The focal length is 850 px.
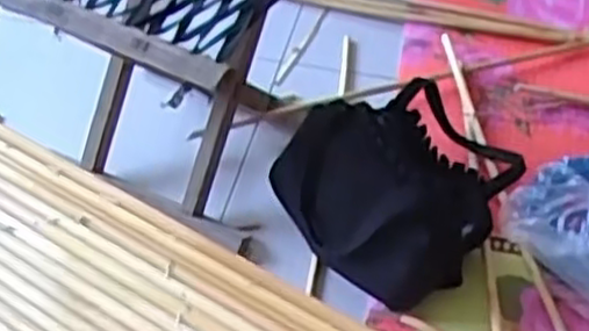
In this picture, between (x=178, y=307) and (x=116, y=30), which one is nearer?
(x=178, y=307)

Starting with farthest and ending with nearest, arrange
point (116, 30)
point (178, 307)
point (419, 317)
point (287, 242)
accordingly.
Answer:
point (287, 242)
point (419, 317)
point (116, 30)
point (178, 307)

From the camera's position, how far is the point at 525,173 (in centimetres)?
88.7

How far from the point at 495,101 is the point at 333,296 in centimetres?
33.5

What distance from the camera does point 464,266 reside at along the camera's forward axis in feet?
2.78

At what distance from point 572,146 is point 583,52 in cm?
16.2

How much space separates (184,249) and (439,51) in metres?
0.82

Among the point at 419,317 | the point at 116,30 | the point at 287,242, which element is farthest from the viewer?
the point at 287,242

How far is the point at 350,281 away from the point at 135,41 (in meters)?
0.32

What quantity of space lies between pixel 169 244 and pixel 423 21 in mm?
873

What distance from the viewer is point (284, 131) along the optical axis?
1.01m

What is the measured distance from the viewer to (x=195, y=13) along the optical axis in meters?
0.78

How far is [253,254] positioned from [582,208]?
0.34 metres

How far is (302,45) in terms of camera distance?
3.706 feet

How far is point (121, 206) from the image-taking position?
0.35 metres

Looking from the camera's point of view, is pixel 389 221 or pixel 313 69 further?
pixel 313 69

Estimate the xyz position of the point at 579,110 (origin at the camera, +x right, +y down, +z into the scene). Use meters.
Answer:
(0.344, -0.066, 1.024)

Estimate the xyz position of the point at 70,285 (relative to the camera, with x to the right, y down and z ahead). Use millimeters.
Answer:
(-88, 47, 333)

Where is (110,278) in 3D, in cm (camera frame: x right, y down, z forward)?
(-7.2, 4.4, 33.2)

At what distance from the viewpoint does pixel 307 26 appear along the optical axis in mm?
1162

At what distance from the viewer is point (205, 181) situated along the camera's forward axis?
890mm

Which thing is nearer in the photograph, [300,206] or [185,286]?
[185,286]

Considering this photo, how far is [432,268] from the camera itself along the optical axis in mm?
808
